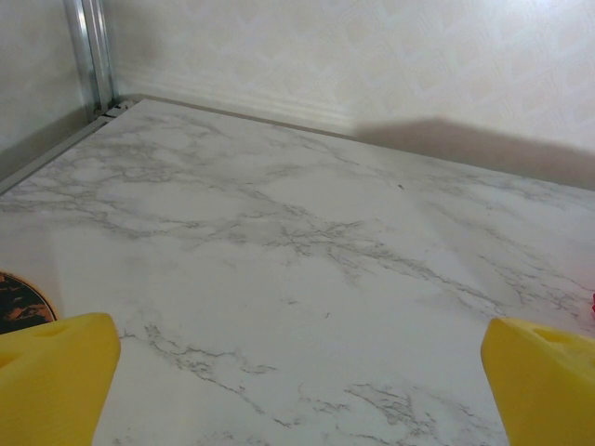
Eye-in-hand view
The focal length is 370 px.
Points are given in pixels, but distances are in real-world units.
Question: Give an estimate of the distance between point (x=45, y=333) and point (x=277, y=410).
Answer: 0.139 meters

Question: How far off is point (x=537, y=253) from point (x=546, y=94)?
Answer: 0.207 meters

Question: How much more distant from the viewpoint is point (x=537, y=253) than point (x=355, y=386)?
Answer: 0.128 meters

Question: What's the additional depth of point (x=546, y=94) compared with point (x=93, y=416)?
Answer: 0.332 meters

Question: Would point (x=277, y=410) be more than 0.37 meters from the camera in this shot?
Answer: no

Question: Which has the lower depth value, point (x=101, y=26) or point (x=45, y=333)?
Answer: point (x=45, y=333)

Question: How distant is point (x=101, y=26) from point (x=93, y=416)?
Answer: 0.481 meters

